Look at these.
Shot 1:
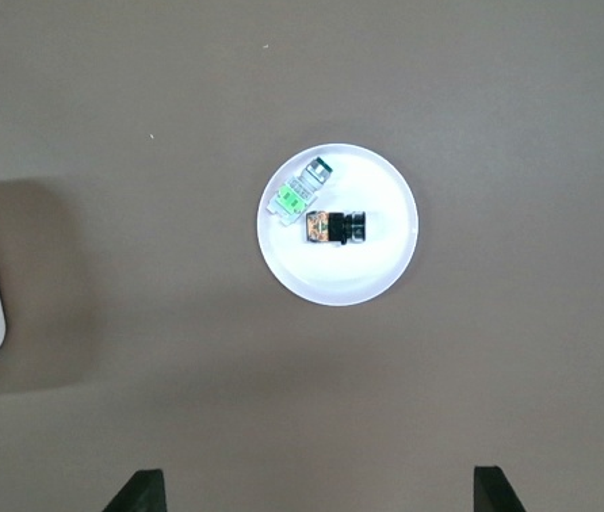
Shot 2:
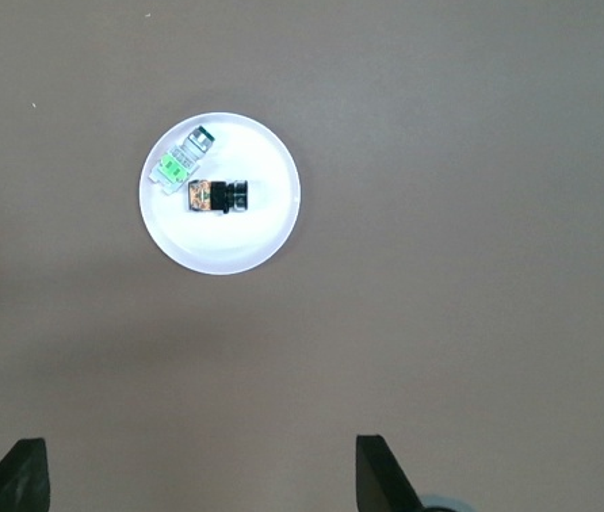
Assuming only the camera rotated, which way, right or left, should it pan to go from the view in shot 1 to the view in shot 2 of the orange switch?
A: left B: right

B

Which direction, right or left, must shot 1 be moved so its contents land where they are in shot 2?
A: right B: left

B

